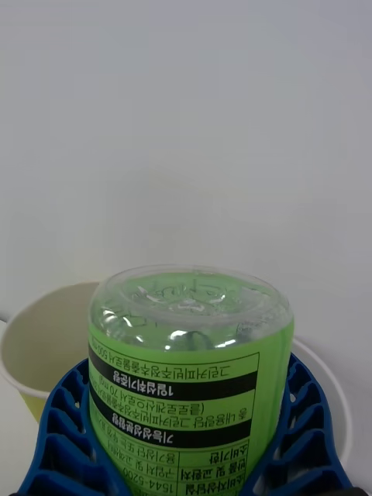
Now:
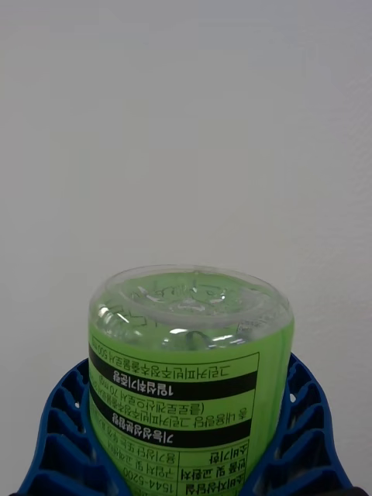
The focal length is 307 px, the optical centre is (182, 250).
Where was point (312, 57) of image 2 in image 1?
out of view
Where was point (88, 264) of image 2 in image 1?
[43, 135]
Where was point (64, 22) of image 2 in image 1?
out of view
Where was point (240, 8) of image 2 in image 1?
out of view
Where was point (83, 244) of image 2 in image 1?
[38, 122]
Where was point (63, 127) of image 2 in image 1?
[13, 35]
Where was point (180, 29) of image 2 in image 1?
out of view
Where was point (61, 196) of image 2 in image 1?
[20, 88]
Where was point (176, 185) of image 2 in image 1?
[90, 81]
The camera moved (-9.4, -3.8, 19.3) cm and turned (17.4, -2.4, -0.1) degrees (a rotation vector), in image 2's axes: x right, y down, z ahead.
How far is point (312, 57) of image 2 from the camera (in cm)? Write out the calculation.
Match in image 1: out of view, so can't triangulate
Depth: about 20.7 cm
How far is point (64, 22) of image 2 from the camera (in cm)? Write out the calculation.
Match in image 1: out of view, so can't triangulate
Depth: about 26.1 cm
